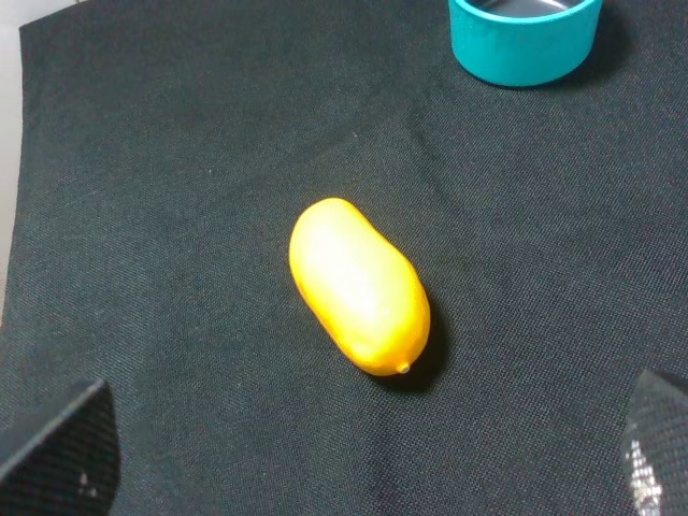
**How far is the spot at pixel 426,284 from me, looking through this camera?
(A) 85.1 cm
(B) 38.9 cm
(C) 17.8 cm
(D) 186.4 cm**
B

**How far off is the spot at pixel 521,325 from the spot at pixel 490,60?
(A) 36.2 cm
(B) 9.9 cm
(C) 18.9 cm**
C

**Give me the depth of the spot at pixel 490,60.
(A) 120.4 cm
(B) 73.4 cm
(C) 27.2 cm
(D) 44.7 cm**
D

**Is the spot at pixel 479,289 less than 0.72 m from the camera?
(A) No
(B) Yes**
B

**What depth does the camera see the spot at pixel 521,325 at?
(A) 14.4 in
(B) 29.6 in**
A

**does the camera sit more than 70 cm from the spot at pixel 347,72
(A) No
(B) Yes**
A

